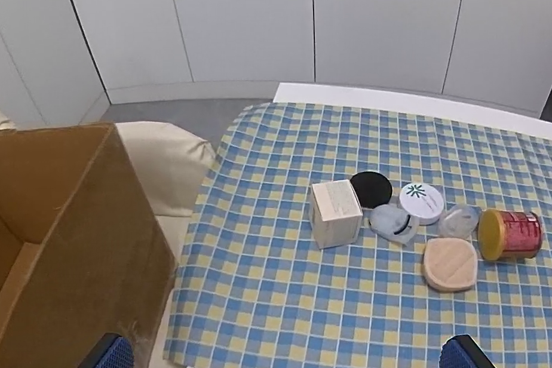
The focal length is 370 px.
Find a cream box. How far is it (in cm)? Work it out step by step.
Pixel: (336, 213)
Opposite edges: (333, 181), (339, 246)
Apparent span = sqrt((339 - 333)^2 + (246 - 181)^2) = 65 px
Actual span ≈ 7.0 cm
Depth = focal length * actual span / apparent span = 370 * 7.0 / 65 = 39.8 cm
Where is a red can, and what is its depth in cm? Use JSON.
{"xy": [511, 234], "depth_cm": 34.5}
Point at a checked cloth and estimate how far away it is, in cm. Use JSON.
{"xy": [348, 307], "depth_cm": 36.6}
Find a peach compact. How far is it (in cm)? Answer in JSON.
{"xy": [450, 264], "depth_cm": 36.7}
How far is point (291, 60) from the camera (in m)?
1.198
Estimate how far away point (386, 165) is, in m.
0.480
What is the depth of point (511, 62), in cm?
101.7
